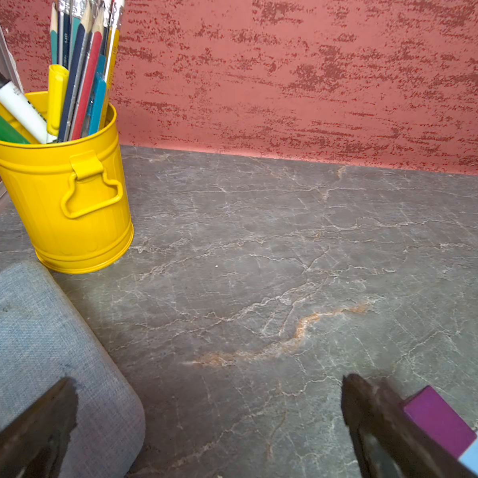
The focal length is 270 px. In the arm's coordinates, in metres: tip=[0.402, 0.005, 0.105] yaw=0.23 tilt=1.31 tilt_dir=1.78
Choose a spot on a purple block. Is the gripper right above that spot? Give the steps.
Purple block: at (425, 407)
Spot straight below the gripper: (196, 457)
Error right in the picture ≈ 0.136 m
Error up in the picture ≈ 0.020 m
Picture right, in the arm's axes = (cos(yaw), sin(yaw)) = (cos(0.23), sin(0.23)) = (0.974, 0.228)
Picture up, in the arm's axes = (-sin(yaw), cos(yaw)) = (-0.228, 0.974)
Move = error right * picture right + error up * picture up = 0.136 * (0.974, 0.228) + 0.020 * (-0.228, 0.974) = (0.128, 0.050) m
Goal = tip + move = (0.402, 0.005) + (0.128, 0.050) = (0.530, 0.055) m
Length of the move = sqrt(0.128^2 + 0.050^2) = 0.137 m
Lined up (within 0.02 m)? 0.137 >= 0.02, so no
